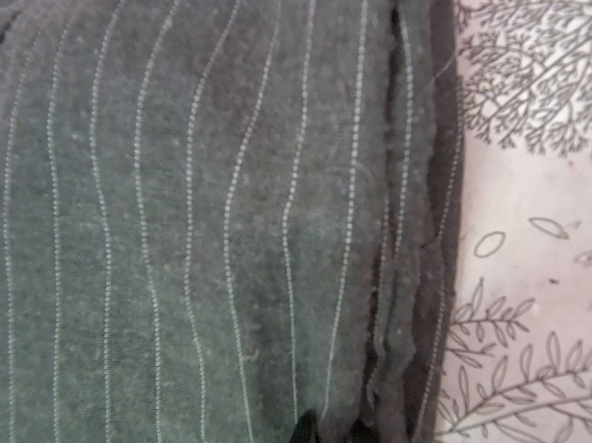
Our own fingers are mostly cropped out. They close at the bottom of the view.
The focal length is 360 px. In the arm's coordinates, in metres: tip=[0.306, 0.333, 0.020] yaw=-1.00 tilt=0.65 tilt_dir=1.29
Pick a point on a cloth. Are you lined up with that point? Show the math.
Cloth: at (177, 136)
Where the gripper would land, going straight down: (327, 437)
Offset right in the image ≈ -0.029 m
Offset up in the image ≈ 0.072 m
Image right, in the arm's axes = (cos(yaw), sin(yaw)) = (cos(-1.00), sin(-1.00)) = (0.540, -0.841)
Image up, in the arm's axes = (-sin(yaw), cos(yaw)) = (0.841, 0.540)
Move = offset right * image right + offset up * image up = -0.029 * (0.540, -0.841) + 0.072 * (0.841, 0.540) = (0.045, 0.063) m
Goal = tip + move = (0.306, 0.333) + (0.045, 0.063) = (0.351, 0.396) m
Length of the move = sqrt(0.045^2 + 0.063^2) = 0.077 m
Lined up (within 0.02 m)? 0.077 >= 0.02, so no
